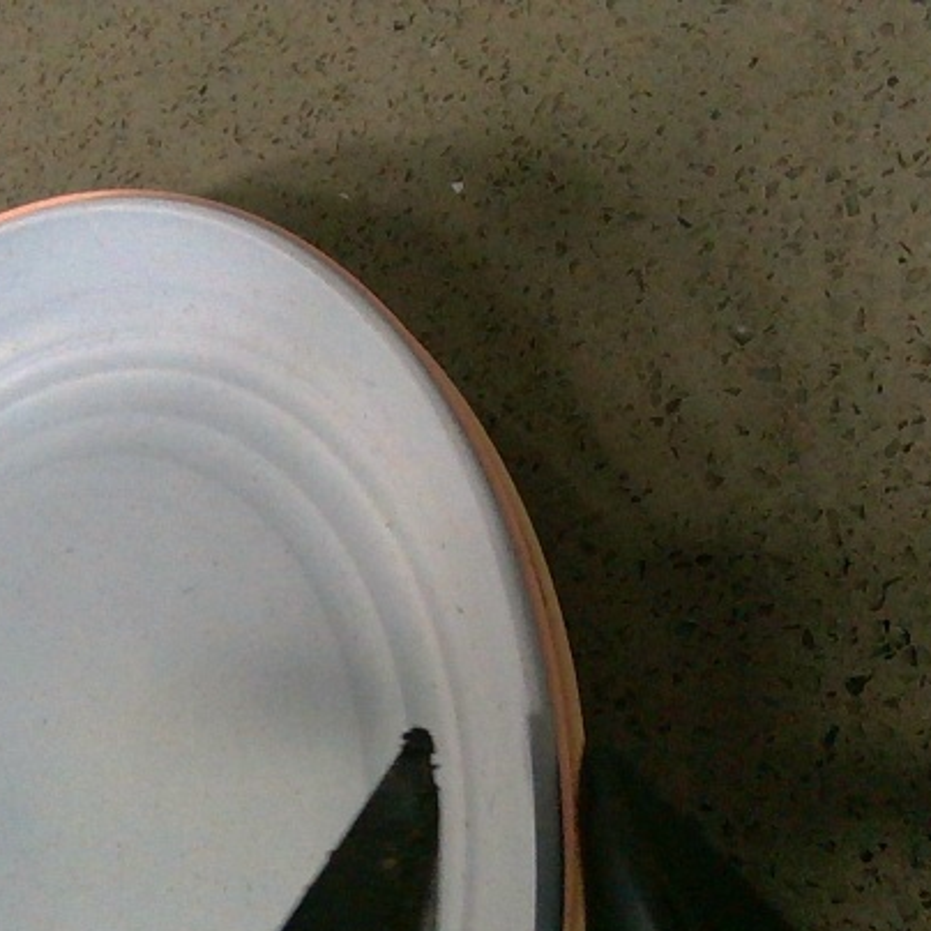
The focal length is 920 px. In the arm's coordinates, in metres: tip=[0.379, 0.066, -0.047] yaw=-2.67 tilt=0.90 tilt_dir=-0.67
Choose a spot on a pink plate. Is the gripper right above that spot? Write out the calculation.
Pink plate: pixel (533, 577)
Going straight down, the gripper lands at: (498, 772)
Error right in the image ≈ 0.003 m
Error up in the image ≈ 0.023 m
Image right, in the arm's axes = (cos(yaw), sin(yaw)) = (cos(-2.67), sin(-2.67)) = (-0.891, -0.454)
Image up, in the arm's axes = (-sin(yaw), cos(yaw)) = (0.454, -0.891)
Move = error right × image right + error up × image up = 0.003 × (-0.891, -0.454) + 0.023 × (0.454, -0.891) = (0.008, -0.022) m
Target = tip + move = (0.379, 0.066) + (0.008, -0.022) = (0.387, 0.044) m
Length of the move = √(0.008² + (-0.022)²) = 0.023 m
Lined up (within 0.02 m)? 0.023 ≥ 0.02, so no
